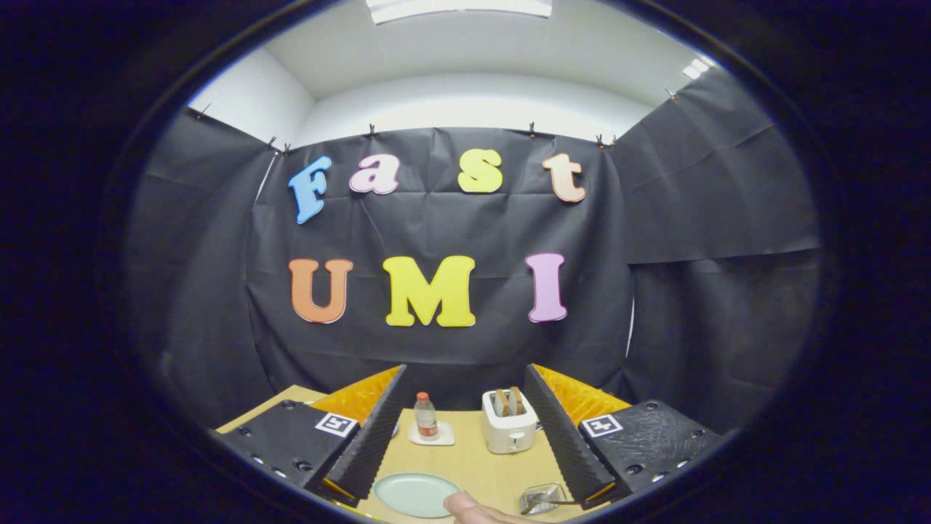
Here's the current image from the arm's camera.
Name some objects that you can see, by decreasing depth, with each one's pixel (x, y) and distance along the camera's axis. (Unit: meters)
- orange letter: [561, 169], 0.967 m
- yellow letter: [480, 174], 0.946 m
- pink letter: [379, 172], 0.917 m
- black curtain: [398, 193], 0.906 m
- blue letter: [311, 180], 0.898 m
- pink letter: [545, 267], 0.884 m
- yellow letter: [449, 286], 0.862 m
- orange letter: [302, 271], 0.818 m
- bread slice: [515, 398], 0.518 m
- bread slice: [501, 405], 0.506 m
- bottle with red cap: [425, 412], 0.490 m
- white toaster: [513, 434], 0.411 m

